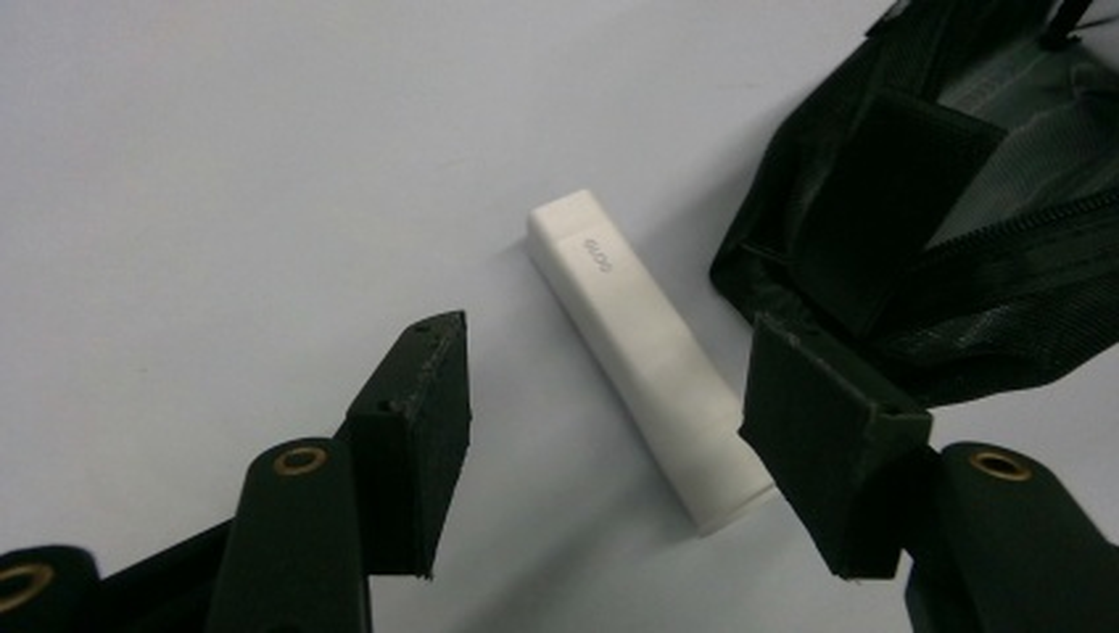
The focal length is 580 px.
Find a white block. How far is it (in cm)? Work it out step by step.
Position in the image: (647, 357)
Endpoints: (558, 201), (746, 509)
Size in pixels = √((746 − 558)² + (509 − 201)²) = 361 px
Real size ≈ 8.9 cm
Distance from the camera = focal length × real size ÷ size in pixels = 580 × 8.9 ÷ 361 = 14.3 cm
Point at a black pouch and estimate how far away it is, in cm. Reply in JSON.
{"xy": [925, 199], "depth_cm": 9.2}
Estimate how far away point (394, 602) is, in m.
0.128
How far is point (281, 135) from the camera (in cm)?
18.3
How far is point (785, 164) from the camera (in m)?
0.126
